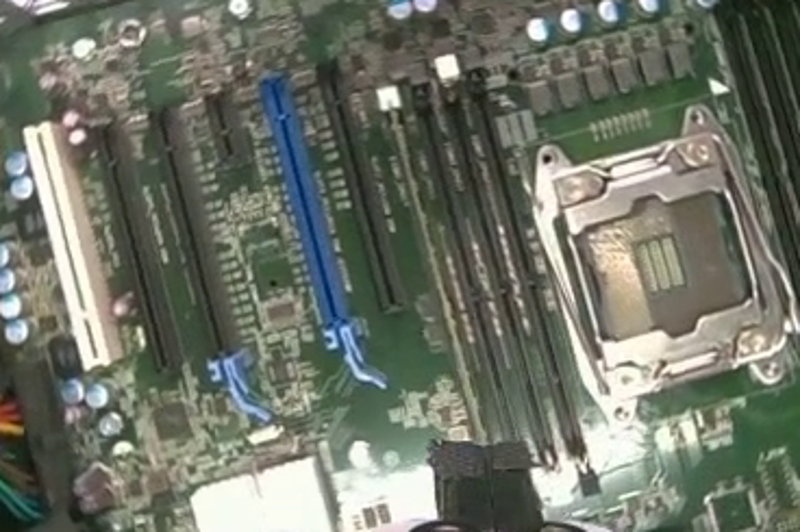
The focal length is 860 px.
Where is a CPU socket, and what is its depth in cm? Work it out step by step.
Location: (670, 281)
Opposite edges: (632, 154), (699, 376)
Apparent span = sqrt((699 - 632)^2 + (376 - 154)^2) = 232 px
Physical span: about 8.2 cm
Depth = focal length * physical span / apparent span = 860 * 8.2 / 232 = 30.4 cm
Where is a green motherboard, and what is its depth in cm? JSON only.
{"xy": [307, 144], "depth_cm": 30.7}
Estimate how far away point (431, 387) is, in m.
0.303
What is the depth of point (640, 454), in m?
0.302
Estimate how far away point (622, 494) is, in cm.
30.1
